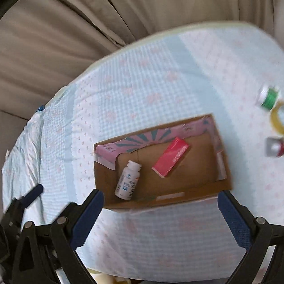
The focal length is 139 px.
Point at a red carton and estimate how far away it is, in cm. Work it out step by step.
Pixel: (170, 157)
Opposite edges: (157, 174), (183, 140)
Apparent size = √((183 - 157)² + (174 - 140)²) = 43 px
Real size ≈ 10.6 cm
Depth = focal length · real size / apparent size = 139 · 10.6 / 43 = 34.3 cm
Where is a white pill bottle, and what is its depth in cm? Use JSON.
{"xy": [128, 180], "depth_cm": 35.7}
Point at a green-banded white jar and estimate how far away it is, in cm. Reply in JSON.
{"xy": [268, 96], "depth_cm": 27.0}
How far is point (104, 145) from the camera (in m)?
0.352
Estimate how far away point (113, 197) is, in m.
0.371
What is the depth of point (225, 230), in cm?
29.2
